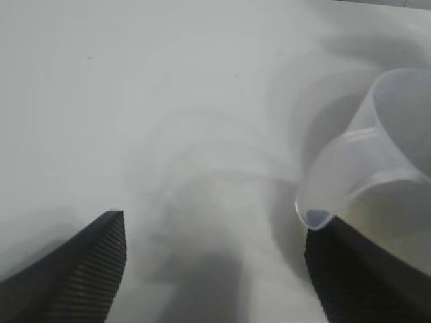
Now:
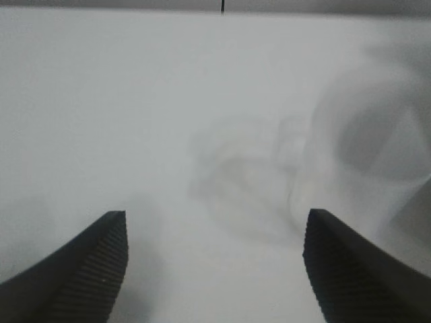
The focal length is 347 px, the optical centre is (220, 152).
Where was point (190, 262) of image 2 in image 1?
out of view
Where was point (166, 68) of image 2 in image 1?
[33, 93]
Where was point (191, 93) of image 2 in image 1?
[81, 138]
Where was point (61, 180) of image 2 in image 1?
out of view
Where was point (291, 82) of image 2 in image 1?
[235, 114]
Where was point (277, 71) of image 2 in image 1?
[213, 98]
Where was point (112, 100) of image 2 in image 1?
out of view
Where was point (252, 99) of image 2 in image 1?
[182, 145]
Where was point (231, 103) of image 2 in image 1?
[151, 152]
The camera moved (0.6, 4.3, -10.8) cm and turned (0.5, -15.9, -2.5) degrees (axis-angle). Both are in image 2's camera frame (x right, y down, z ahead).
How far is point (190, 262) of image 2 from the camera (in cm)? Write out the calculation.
Same point in image 1: out of view, so can't triangulate
Depth ≈ 22.9 cm
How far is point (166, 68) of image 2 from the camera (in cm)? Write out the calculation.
Same point in image 1: (33, 93)
Lens distortion: small
Corrected for the turn = (33, 93) rotated by (-0.5, 15.9, 2.5) degrees = (146, 96)
Parallax in y = 96 - 68 = 28 px
Pixels from centre = 96 - 152 = -56 px
Depth = (focal length · move down - pixels from centre · move ahead) / parallax = (347 · 4.3 - (-56) · (-10.8)) / 28 = (1492.1 - 604.8) / 28 = 887.3 / 28 = 31.7 cm
